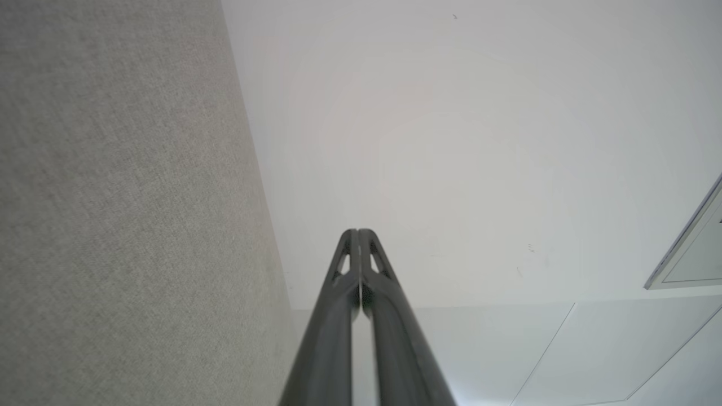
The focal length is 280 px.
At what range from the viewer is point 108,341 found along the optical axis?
15.9 cm

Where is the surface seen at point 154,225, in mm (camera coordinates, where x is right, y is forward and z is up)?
(-147, 197, -24)

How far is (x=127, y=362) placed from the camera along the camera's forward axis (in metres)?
0.17

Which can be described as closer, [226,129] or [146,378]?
[146,378]

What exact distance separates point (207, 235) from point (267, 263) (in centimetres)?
17.8

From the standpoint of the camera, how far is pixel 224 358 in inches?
11.10

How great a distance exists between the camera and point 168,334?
0.679 feet

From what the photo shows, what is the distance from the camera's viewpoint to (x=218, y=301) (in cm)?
27.7

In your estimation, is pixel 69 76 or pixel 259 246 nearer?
pixel 69 76

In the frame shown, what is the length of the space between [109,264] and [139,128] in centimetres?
9.0

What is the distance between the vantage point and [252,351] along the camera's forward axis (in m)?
0.36

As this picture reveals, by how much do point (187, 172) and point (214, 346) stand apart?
0.17 m

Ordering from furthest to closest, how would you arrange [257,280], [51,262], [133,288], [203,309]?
[257,280] > [203,309] > [133,288] > [51,262]

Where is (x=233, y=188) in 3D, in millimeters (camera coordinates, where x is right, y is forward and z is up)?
(-144, 320, 5)

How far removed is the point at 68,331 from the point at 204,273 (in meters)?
0.12

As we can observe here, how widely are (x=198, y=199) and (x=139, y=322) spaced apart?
10.6cm

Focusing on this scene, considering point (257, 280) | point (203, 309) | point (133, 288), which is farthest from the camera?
point (257, 280)

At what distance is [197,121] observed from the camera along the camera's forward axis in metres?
0.26

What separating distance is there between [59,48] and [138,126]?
0.06m

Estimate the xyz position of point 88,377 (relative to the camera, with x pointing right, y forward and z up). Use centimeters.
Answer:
(-15.2, 14.6, -10.4)

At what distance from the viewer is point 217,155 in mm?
287

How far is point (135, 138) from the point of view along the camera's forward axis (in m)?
0.18

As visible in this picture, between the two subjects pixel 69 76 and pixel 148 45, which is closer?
pixel 69 76
